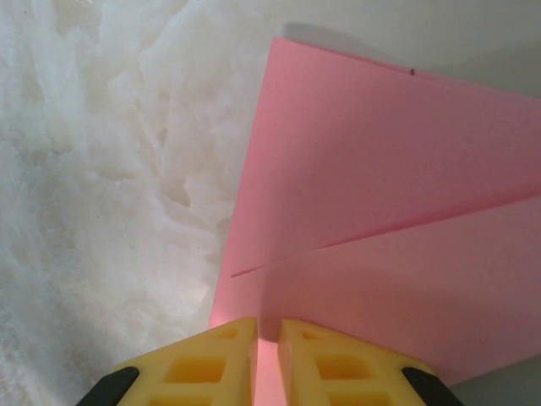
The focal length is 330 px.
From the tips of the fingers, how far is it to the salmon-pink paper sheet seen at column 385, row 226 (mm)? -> 45
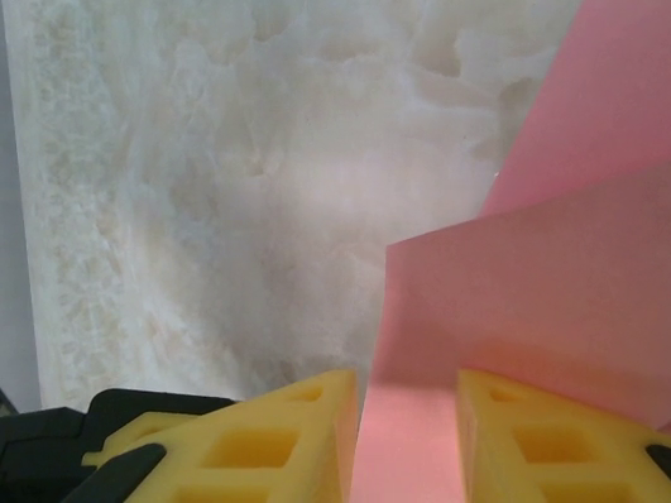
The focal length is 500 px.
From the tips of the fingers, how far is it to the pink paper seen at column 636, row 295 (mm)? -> 44
